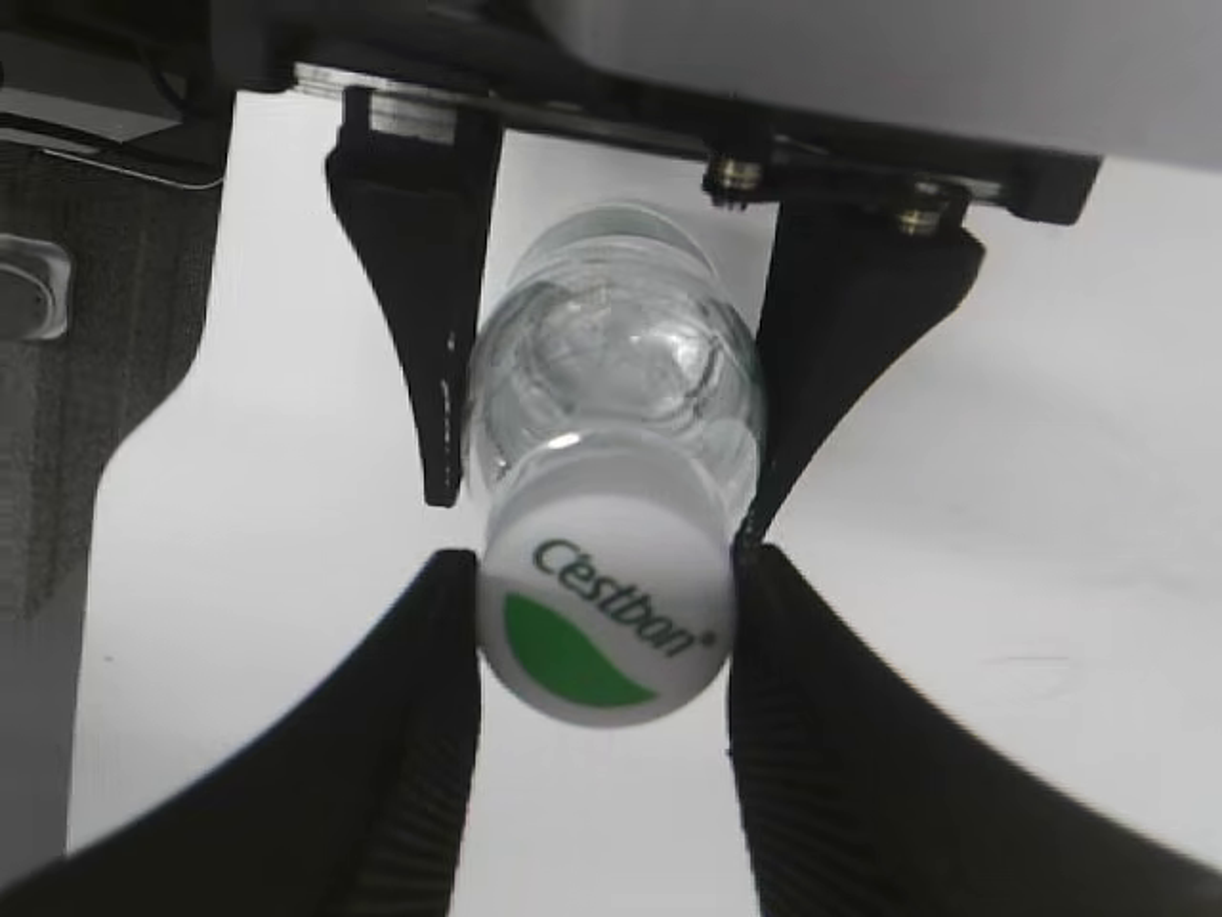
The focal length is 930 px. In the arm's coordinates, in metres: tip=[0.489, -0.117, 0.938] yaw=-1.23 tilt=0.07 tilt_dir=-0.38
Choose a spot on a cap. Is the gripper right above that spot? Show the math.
Cap: at (606, 627)
Going straight down, the gripper lands at: (606, 620)
Error right in the image ~ -0.001 m
Error up in the image ~ 0.009 m
Image right, in the arm's axes = (cos(yaw), sin(yaw)) = (cos(-1.23), sin(-1.23)) = (0.334, -0.942)
Image up, in the arm's axes = (-sin(yaw), cos(yaw)) = (0.942, 0.334)
Move = error right * image right + error up * image up = -0.001 * (0.334, -0.942) + 0.009 * (0.942, 0.334) = (0.008, 0.004) m
Target = tip + move = (0.489, -0.117) + (0.008, 0.004) = (0.497, -0.113) m
Distance to move = sqrt(0.008**2 + 0.004**2) = 0.009 m
Lined up (within 0.02 m)? 0.009 < 0.02, so yes
